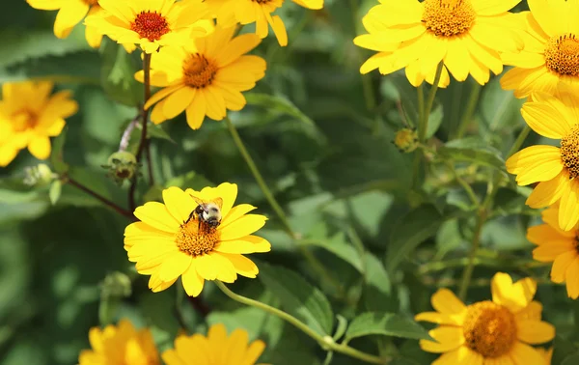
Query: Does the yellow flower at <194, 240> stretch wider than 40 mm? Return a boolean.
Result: true
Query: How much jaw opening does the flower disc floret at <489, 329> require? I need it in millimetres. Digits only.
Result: 24
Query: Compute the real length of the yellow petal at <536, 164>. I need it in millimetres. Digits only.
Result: 22
